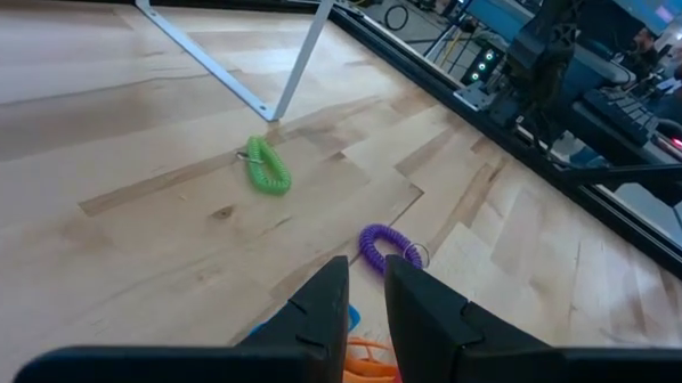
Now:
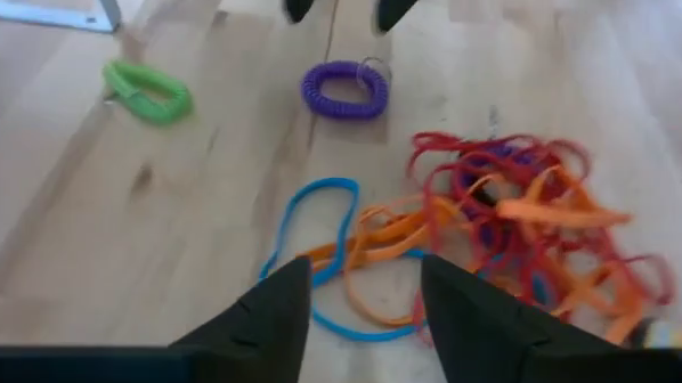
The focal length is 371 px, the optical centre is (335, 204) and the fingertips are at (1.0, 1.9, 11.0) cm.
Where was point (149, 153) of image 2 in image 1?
[239, 201]
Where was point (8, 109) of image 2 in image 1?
[178, 121]
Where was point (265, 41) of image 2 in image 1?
[356, 189]
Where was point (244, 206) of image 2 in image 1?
[274, 276]
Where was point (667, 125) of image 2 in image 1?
out of view
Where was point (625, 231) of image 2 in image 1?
out of view
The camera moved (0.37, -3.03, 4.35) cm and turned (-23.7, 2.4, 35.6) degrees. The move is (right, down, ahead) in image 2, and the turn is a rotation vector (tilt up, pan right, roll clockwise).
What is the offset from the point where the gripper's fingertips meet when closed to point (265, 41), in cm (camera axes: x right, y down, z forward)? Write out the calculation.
Same point in image 1: (356, 189)
Lens distortion: small, but the point shifts too little to triangulate reliably
Estimated depth ≈ 25.8 cm
Right of the camera = (x - centre x) · depth / focal length = (265 - 335) · 25.8 / 371 = -4.9 cm
Down from the camera = (y - centre y) · depth / focal length = (41 - 204) · 25.8 / 371 = -11.3 cm
Offset = (right, down, depth) - fingertips = (-4.9, -11.3, 25.8) - (1.0, 1.9, 11.0) = (-5.9, -13.2, 14.8) cm
Would closing now pinch that exact spot? no
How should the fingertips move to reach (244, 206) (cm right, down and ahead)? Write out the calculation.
Same point in image 1: (274, 276)
Lens distortion: small
Without the rotation = (274, 276) rotated by (23.7, -2.4, -35.6) degrees = (266, 157)
Parallax in y = 157 - 206 = -49 px
Pixels from centre = 157 - 204 = -47 px
Depth = (focal length · move down - pixels from centre · move ahead) / parallax = (371 · (-3.03) - (-47) · 4.35) / (-49) = (-1124.13 - (-204.45)) / (-49) = -919.68 / (-49) = 18.8 cm
Right of the camera = (x - centre x) · depth / focal length = (244 - 335) · 18.8 / 371 = -4.6 cm
Down from the camera = (y - centre y) · depth / focal length = (206 - 204) · 18.8 / 371 = 0.1 cm
Offset = (right, down, depth) - fingertips = (-4.6, 0.1, 18.8) - (1.0, 1.9, 11.0) = (-5.6, -1.8, 7.8) cm
Would closing now pinch that exact spot? no
